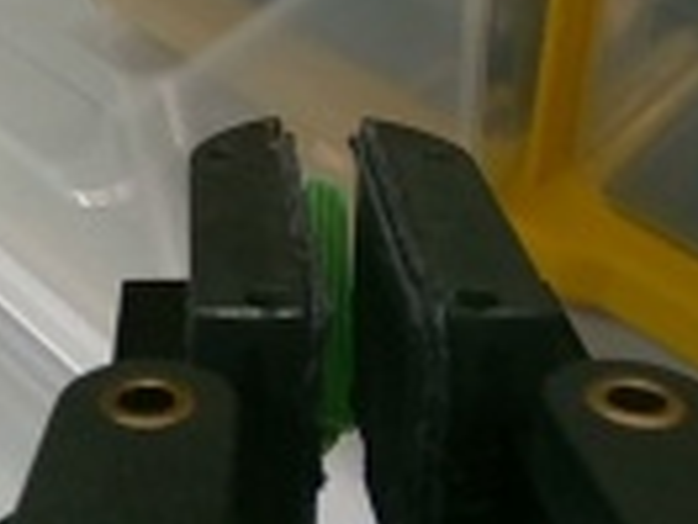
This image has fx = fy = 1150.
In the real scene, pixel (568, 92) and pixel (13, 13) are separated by 11cm, point to point.
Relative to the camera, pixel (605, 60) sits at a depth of 21cm.
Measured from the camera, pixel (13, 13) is 15cm away.
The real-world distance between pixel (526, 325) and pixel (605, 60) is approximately 14cm.
